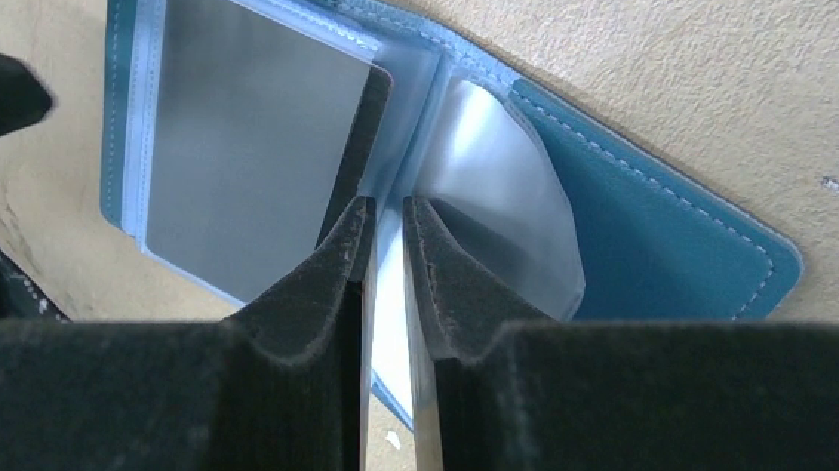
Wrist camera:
To put the blue wallet seen at 645,222 dead centre, is aiming the camera a bit more to the left the correct fix?
1. no 2. yes
1
Swinging the camera right or left would put the blue wallet seen at 645,222 farther from the centre of view. Which is it?
1. left 2. right
1
Trimming the image from the top edge downward, which of the blue wallet seen at 645,222 or the dark grey card seen at 246,134 stays visible longer?
1. the dark grey card 2. the blue wallet
2
